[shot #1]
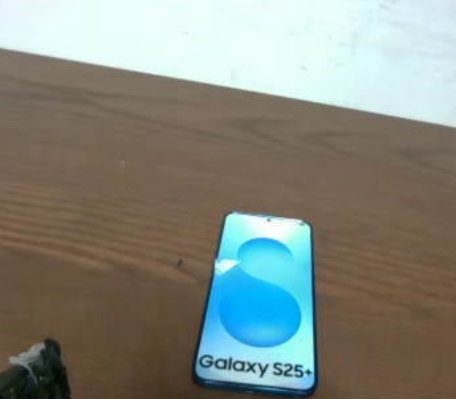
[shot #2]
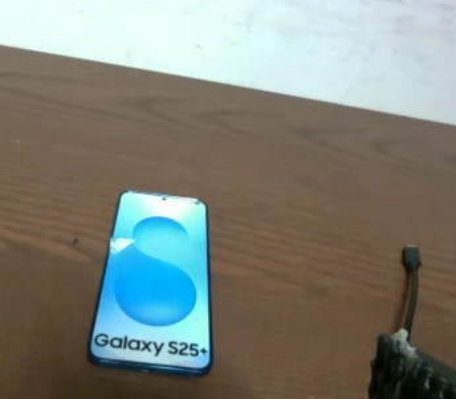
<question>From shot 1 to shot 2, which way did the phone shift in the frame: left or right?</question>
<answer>Left</answer>
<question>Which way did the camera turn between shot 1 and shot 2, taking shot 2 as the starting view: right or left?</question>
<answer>Left</answer>
